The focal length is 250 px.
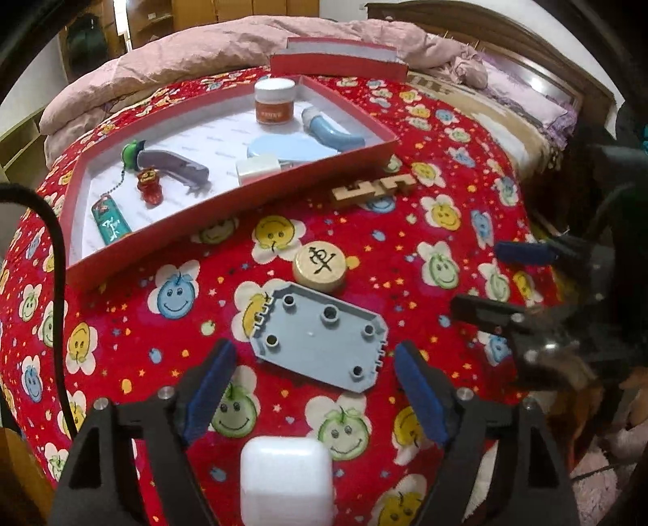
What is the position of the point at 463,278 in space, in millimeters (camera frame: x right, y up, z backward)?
(109, -1, -158)

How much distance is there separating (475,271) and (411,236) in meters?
0.059

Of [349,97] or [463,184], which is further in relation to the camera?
[349,97]

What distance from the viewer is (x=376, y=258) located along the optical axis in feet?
0.516

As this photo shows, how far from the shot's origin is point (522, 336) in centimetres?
8.6

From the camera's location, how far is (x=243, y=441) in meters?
0.103

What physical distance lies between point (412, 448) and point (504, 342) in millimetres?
98

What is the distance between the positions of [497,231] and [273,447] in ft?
0.780

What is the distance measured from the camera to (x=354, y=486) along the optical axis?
91 millimetres

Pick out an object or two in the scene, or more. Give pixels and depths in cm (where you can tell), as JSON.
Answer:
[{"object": "pink quilt", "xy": [227, 44]}, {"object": "white-lidded jar", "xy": [274, 101], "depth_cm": 19.5}, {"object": "notched wooden block", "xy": [373, 187], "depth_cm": 17.4}, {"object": "green cap", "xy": [130, 155], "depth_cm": 16.7}, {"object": "bed cover", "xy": [364, 226], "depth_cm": 16.9}, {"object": "red charm", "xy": [150, 186], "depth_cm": 15.8}]

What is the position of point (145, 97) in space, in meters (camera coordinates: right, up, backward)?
(-0.492, 0.525, -0.454)

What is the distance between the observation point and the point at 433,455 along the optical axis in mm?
98

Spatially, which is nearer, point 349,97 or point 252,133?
point 252,133

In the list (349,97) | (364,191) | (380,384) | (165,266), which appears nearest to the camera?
(380,384)

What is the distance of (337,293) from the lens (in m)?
0.144

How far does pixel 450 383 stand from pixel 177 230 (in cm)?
16.4

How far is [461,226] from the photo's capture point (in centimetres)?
17.8

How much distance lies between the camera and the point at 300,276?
13.6 cm
